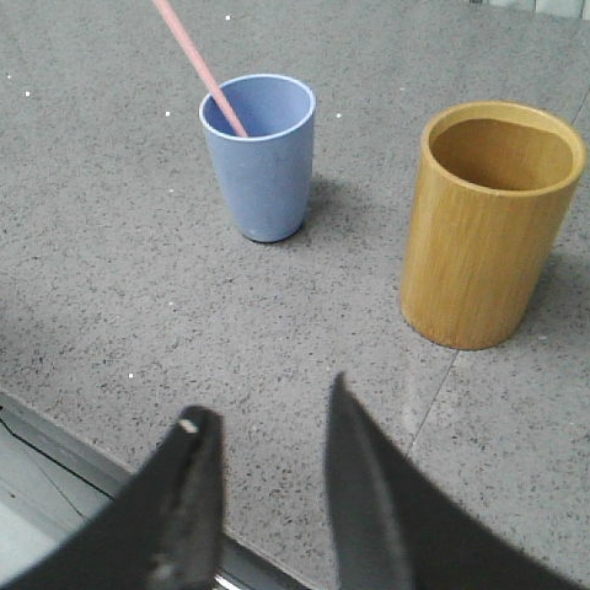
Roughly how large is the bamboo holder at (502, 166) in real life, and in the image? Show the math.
True span ≈ 14.9 cm
Opposite edges: (427, 337), (522, 105)
Apparent span = √((522 - 427)² + (337 - 105)²) = 251 px
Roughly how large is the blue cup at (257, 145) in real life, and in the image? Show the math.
True span ≈ 12.0 cm
Opposite edges: (257, 75), (257, 241)
Apparent span = 241 - 75 = 166 px
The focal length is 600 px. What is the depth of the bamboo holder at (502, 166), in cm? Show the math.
Distance = focal length × true span / apparent span = 600 × 14.9 / 251 = 35.6 cm
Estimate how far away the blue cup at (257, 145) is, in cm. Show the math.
Distance = focal length × true span / apparent span = 600 × 12.0 / 166 = 43.4 cm
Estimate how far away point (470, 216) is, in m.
0.31
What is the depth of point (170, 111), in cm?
61.2
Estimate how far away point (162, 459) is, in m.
0.09
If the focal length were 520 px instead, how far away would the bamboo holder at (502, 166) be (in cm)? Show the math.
Distance = focal length × true span / apparent span = 520 × 14.9 / 251 = 30.9 cm
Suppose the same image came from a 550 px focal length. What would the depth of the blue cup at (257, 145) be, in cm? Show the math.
Distance = focal length × true span / apparent span = 550 × 12.0 / 166 = 39.8 cm
